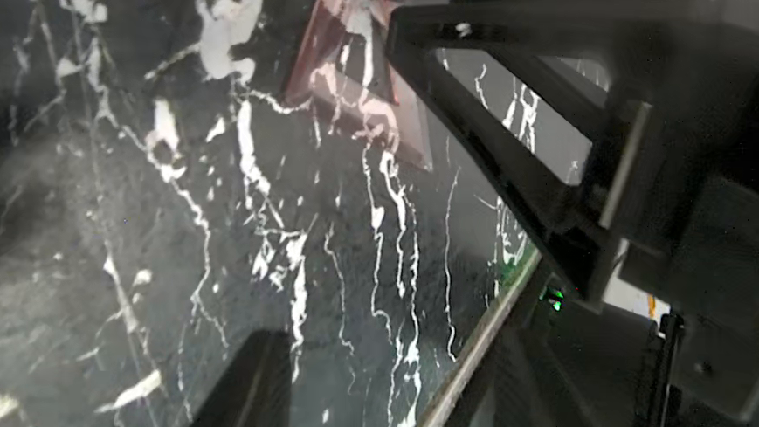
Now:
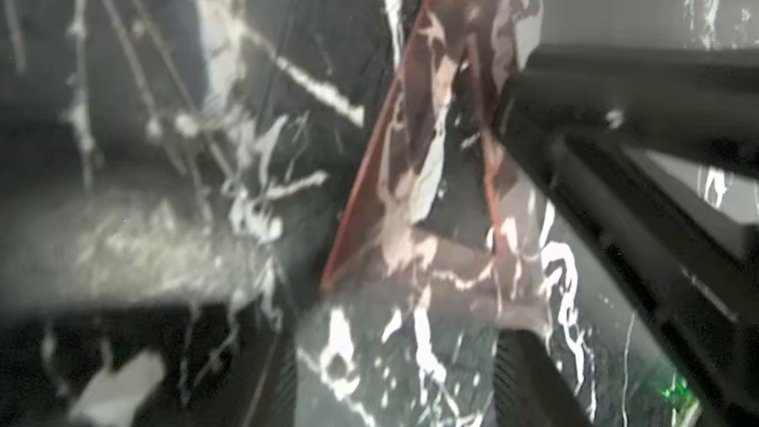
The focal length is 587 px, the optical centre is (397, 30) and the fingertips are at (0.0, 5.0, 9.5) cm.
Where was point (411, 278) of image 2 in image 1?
[229, 89]
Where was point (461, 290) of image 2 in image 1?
[280, 114]
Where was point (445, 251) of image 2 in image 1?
[263, 75]
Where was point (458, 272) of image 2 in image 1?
[275, 97]
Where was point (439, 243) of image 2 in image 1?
[257, 66]
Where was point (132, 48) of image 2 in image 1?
out of view
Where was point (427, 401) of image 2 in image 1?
[252, 207]
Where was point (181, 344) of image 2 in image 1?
[10, 91]
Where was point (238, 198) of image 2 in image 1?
out of view
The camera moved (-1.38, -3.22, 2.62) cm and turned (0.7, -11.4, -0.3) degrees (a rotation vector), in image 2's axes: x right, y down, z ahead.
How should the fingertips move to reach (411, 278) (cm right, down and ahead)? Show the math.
Match in image 1: (229, 89)
Lens distortion: small
Corrected for the turn = (229, 89) rotated by (-0.7, 11.4, 0.3) degrees = (350, 93)
Disparity in y = 93 - 278 = -185 px
Pixels from centre = 93 - 30 = 63 px
Depth = (focal length * move down - pixels from centre * move ahead) / disparity = (587 * (-3.22) - 63 * 2.62) / (-185) = (-1890.14 - 165.06) / (-185) = -2055.2 / (-185) = 11.1 cm
Right of the camera ≈ 0.3 cm
Down from the camera ≈ 4.4 cm
Offset = (right, down, depth) - fingertips = (0.3, 4.4, 11.1) - (0.0, 5.0, 9.5) = (0.3, -0.6, 1.6) cm
Would closing now pinch that exact spot? no
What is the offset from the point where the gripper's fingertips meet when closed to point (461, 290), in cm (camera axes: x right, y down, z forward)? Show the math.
Match in image 1: (280, 114)
Lens distortion: small
Corrected for the turn = (280, 114) rotated by (-0.7, 11.4, 0.3) degrees = (398, 119)
Disparity in y = 119 - 290 = -171 px
Pixels from centre = 119 - 30 = 89 px
Depth = (focal length * move down - pixels from centre * move ahead) / disparity = (587 * (-3.22) - 89 * 2.62) / (-171) = (-1890.14 - 233.18) / (-171) = -2123.32 / (-171) = 12.4 cm
Right of the camera ≈ 1.4 cm
Down from the camera ≈ 5.1 cm
Offset = (right, down, depth) - fingertips = (1.4, 5.1, 12.4) - (0.0, 5.0, 9.5) = (1.4, 0.1, 2.9) cm
Would closing now pinch that exact spot? no
